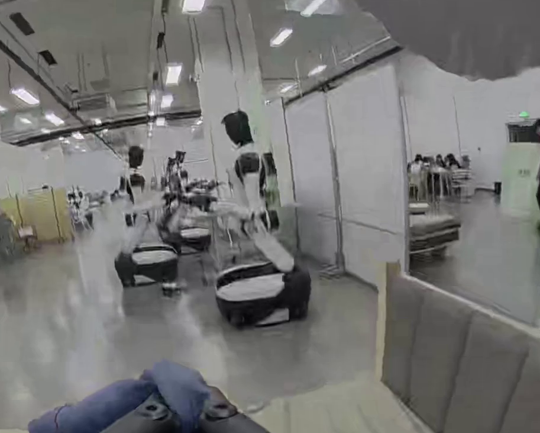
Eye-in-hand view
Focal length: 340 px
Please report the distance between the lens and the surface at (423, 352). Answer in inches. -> Approx. 31.1in
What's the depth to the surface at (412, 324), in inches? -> Approx. 33.0in
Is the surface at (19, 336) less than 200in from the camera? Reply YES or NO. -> YES
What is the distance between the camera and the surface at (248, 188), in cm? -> Approx. 224.5cm
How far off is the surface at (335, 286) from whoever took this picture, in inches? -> Approx. 121.2in
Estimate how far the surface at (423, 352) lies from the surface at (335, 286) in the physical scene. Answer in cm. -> Approx. 231.5cm
